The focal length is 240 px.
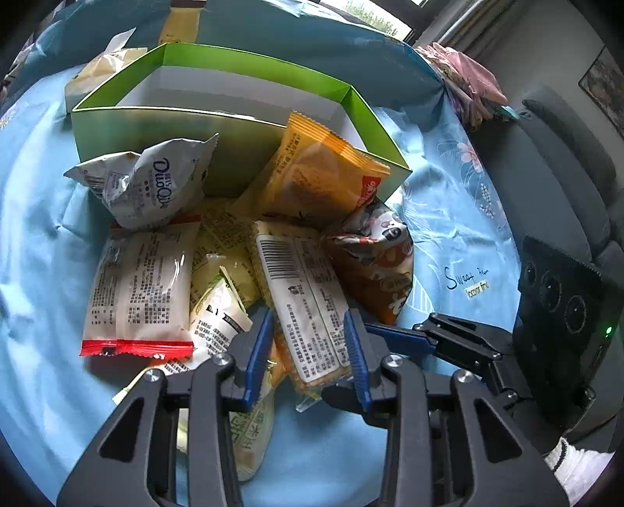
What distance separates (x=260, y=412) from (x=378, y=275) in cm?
11.4

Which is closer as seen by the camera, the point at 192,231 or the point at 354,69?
the point at 192,231

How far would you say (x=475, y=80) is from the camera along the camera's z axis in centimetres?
47.4

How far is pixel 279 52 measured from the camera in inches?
14.40

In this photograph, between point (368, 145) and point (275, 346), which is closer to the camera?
point (275, 346)

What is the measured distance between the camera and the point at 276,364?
0.11 metres

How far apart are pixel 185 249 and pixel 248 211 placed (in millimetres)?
55

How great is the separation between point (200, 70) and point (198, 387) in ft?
1.11

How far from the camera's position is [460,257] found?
0.969 ft

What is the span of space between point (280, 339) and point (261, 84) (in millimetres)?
312

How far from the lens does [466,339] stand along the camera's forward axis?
136 millimetres

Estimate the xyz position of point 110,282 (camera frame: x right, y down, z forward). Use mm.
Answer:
(-114, 15, 98)

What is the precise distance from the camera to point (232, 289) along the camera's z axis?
12.5cm

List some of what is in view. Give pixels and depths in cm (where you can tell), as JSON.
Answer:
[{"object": "red panda bag", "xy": [378, 257], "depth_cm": 15.3}, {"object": "long cracker packet", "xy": [308, 289], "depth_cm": 13.7}, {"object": "open green box", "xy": [242, 156], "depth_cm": 14.8}, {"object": "grey sofa", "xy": [554, 176]}, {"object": "orange packet", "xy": [320, 179], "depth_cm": 14.1}, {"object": "white bag", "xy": [152, 187], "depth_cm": 10.1}]

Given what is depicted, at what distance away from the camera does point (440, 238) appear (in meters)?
0.29

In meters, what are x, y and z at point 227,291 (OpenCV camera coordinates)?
(-0.046, 0.019, 0.121)

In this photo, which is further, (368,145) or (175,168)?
(368,145)

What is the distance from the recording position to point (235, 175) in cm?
16.1
